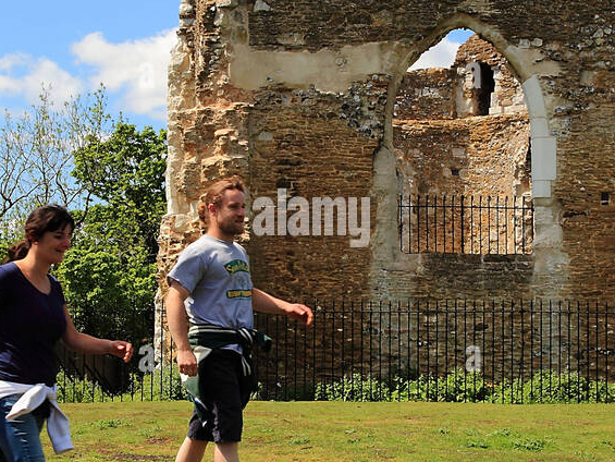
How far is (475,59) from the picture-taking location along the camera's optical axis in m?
32.5

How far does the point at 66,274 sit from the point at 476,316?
15.6m

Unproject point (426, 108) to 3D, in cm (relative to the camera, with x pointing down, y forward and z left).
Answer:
(-367, 3360, -356)

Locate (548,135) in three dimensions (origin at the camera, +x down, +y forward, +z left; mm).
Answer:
(-1707, 20055, -4317)

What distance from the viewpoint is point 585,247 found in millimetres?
19922

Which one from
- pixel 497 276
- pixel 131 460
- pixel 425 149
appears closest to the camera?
pixel 131 460

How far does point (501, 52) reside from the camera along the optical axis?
2025cm

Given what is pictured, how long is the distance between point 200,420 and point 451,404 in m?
9.32

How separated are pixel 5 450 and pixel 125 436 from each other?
526 cm

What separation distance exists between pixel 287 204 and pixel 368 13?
3.69m

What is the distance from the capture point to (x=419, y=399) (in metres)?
17.6

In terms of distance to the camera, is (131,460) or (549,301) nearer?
(131,460)

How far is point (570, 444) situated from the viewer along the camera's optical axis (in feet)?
37.0

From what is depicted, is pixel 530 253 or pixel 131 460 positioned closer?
pixel 131 460

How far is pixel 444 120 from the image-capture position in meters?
30.9

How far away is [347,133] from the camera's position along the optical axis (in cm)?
2001

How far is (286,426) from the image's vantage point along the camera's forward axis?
1191 centimetres

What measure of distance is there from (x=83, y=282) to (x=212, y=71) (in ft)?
44.5

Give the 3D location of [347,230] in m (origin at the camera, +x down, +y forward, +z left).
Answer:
(-0.01, 19.87, -0.72)

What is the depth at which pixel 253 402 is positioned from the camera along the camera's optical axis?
1562 cm

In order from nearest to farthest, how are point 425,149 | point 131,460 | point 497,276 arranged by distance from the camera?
point 131,460, point 497,276, point 425,149

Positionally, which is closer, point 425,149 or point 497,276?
point 497,276

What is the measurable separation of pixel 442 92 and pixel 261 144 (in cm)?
1461
